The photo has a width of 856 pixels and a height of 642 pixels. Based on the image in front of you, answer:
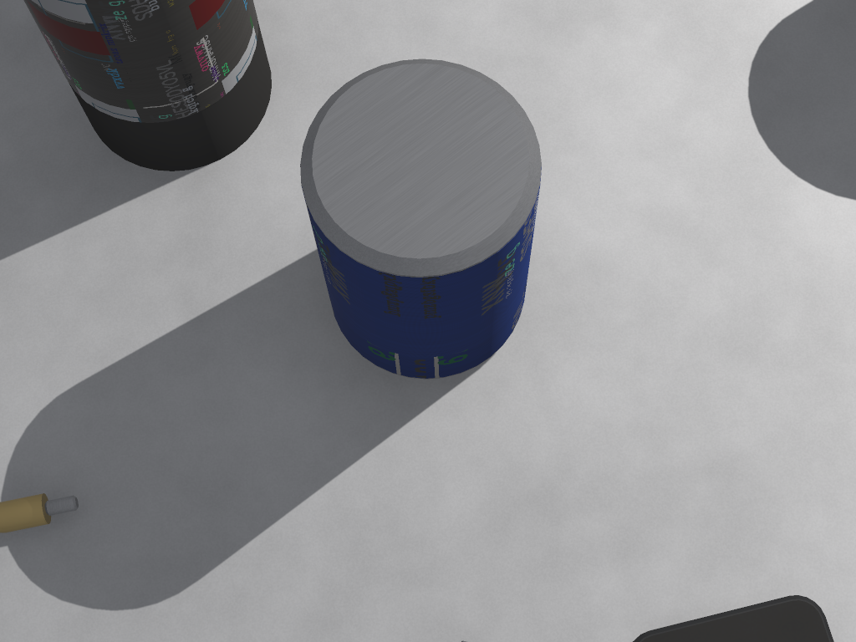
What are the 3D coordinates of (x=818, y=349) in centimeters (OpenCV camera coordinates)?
(14.6, 1.1, 49.1)

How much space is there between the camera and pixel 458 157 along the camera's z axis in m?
0.40

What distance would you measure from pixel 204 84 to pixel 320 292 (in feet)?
0.29

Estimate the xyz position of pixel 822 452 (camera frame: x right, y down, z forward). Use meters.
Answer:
(0.144, 0.048, 0.478)

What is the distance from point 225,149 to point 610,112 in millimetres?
154

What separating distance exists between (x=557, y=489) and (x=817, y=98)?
0.634 feet

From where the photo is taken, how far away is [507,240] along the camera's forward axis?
0.39m

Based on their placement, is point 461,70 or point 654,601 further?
point 654,601

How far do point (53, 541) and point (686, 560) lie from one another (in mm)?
226

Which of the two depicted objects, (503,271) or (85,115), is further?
(85,115)

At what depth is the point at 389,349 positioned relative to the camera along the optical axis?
46.1cm

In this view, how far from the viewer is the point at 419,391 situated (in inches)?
19.25

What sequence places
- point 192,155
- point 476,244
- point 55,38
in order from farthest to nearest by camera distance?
point 192,155 > point 55,38 > point 476,244

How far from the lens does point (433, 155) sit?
40.0 cm

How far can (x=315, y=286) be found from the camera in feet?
1.65

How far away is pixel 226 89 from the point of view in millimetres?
486

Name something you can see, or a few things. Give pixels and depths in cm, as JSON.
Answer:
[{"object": "can", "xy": [423, 213], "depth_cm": 39.3}]

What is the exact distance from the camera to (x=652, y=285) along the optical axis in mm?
502
